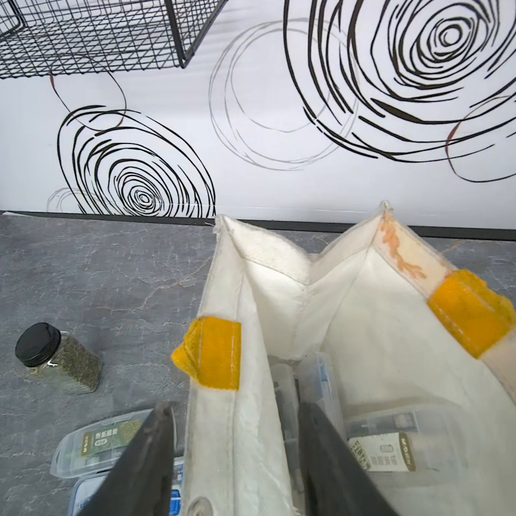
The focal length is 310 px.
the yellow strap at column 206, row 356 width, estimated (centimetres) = 4.0
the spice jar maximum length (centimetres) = 10.5
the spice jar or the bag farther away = spice jar
